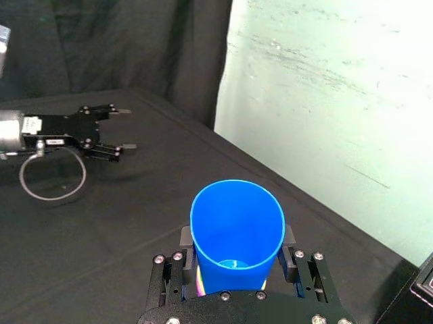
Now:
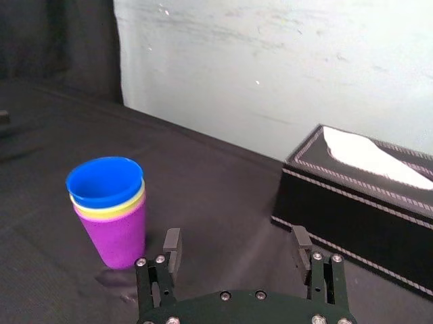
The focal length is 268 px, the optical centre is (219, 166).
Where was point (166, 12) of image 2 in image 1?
[278, 47]
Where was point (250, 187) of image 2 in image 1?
[349, 270]
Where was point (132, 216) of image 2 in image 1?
hidden
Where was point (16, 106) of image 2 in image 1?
[130, 120]
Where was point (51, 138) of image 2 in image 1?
[158, 163]
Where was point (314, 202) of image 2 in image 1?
out of view
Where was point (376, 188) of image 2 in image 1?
out of view
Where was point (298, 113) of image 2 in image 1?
[402, 178]
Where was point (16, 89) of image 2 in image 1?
[130, 101]
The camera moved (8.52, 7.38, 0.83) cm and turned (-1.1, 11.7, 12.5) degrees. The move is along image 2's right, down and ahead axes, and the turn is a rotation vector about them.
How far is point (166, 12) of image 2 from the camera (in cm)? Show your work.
Match in image 1: (278, 47)
Lens distortion: small
With the camera's turn undone = (278, 47) rotated by (1.1, -11.7, -12.5) degrees = (196, 38)
Parallax in x = 196 - 166 = 30 px
Pixels from centre = 196 - 219 = -23 px
Depth = (focal length * move right - pixels from centre * move ahead) / parallax = (268 * 8.52 - (-23) * 0.83) / 30 = (2283.36 - (-19.09)) / 30 = 2302.45 / 30 = 76.7 cm
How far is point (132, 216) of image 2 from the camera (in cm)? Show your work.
Match in image 1: hidden, so can't triangulate
Depth by eye: about 23.7 cm
